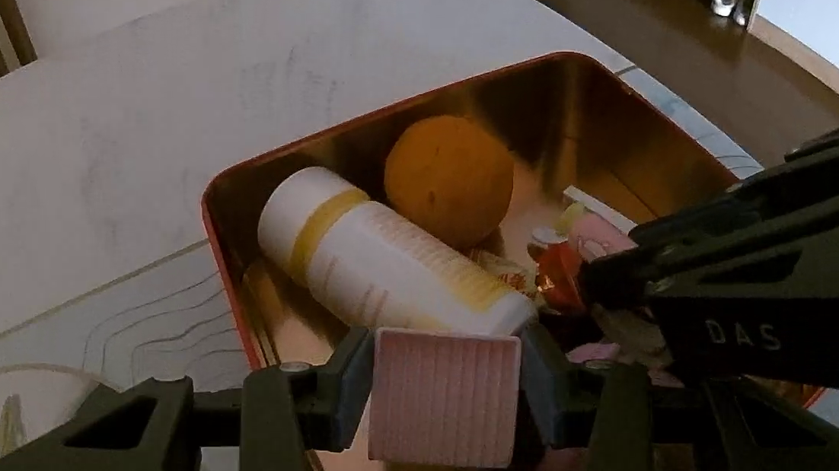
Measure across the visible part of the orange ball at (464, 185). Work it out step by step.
Physical size ≈ 5.2 cm
Opposite edges: (397, 142), (506, 213)
Size in pixels = sqrt((506 - 397)^2 + (213 - 142)^2) = 130 px
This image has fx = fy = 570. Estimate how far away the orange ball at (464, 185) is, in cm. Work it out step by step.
Depth = focal length * physical size / size in pixels = 570 * 5.2 / 130 = 22.8 cm
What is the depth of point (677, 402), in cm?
9.2
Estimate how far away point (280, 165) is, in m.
0.220
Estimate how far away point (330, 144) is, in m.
0.228
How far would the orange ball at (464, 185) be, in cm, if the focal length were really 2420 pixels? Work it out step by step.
Depth = focal length * physical size / size in pixels = 2420 * 5.2 / 130 = 96.8 cm
